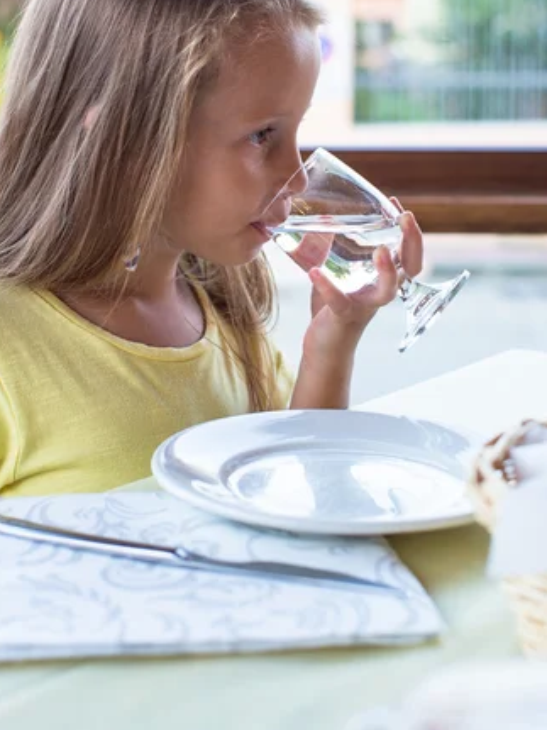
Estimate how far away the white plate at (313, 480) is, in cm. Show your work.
Endpoints: (152, 472), (466, 472)
Actual span ≈ 20.6 cm
Span in pixels = 466 - 152 = 314 px
Focal length ≈ 1280 px
Distance = focal length · actual span / span in pixels = 1280 · 20.6 / 314 = 84.0 cm
